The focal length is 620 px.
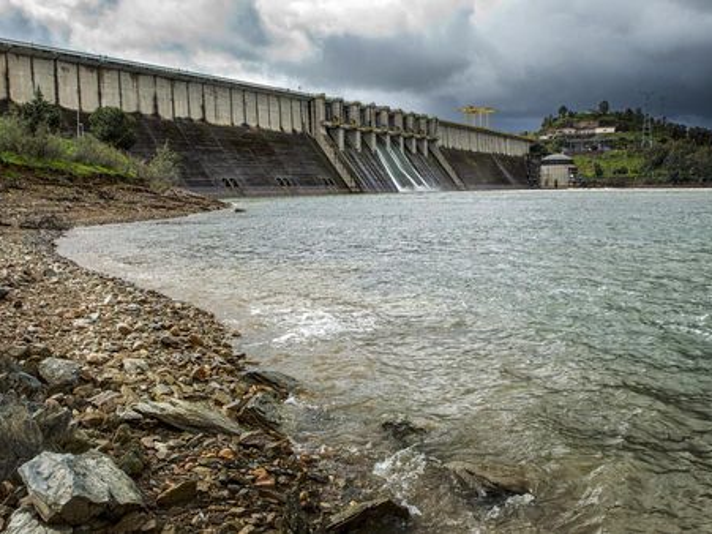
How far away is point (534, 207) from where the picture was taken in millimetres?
55408

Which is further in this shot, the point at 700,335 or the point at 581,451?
the point at 700,335

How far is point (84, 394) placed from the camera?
5705mm

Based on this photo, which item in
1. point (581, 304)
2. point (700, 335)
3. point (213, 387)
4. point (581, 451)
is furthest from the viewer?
point (581, 304)

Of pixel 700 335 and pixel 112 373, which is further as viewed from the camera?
pixel 700 335

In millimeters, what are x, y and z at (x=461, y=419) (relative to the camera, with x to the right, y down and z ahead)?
(1091, 1580, 6530)

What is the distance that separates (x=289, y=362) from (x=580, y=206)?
56490mm

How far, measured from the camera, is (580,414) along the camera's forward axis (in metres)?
6.70

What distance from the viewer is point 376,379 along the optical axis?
7.78 m

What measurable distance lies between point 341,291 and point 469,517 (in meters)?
9.53

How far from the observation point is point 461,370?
821 cm

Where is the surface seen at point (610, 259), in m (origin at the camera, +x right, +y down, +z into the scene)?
(7.89, -0.22, 19.90)

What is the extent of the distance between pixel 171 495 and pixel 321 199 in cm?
6390

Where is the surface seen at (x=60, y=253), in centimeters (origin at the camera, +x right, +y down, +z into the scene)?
(-941, -43, 1933)

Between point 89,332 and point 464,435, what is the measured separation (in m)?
5.29

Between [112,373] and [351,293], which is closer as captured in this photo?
[112,373]

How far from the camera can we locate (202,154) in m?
71.1

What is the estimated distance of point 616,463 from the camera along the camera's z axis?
18.1 ft

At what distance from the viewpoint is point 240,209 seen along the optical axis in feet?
160

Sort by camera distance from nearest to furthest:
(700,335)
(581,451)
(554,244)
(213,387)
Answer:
(581,451)
(213,387)
(700,335)
(554,244)

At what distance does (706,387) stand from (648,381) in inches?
24.1

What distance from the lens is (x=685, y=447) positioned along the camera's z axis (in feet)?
19.2

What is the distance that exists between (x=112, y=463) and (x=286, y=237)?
22922 millimetres
